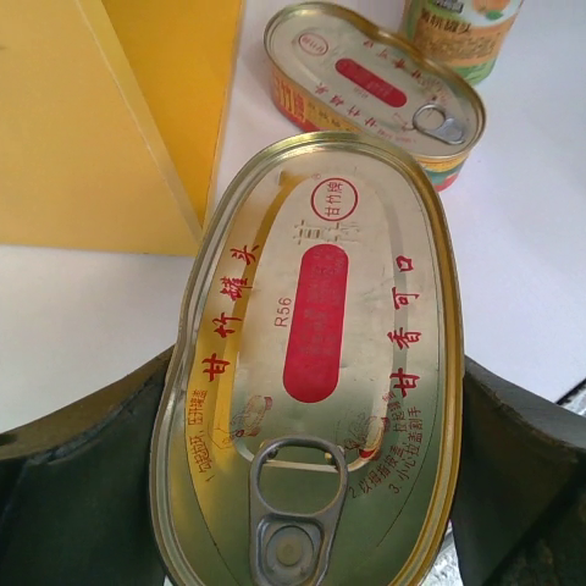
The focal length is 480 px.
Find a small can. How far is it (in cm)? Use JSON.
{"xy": [346, 73], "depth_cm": 28.5}
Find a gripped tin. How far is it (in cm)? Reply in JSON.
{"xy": [313, 390], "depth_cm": 11.7}
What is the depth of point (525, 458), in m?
0.079
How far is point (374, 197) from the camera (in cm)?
14.9
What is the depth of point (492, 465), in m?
0.093
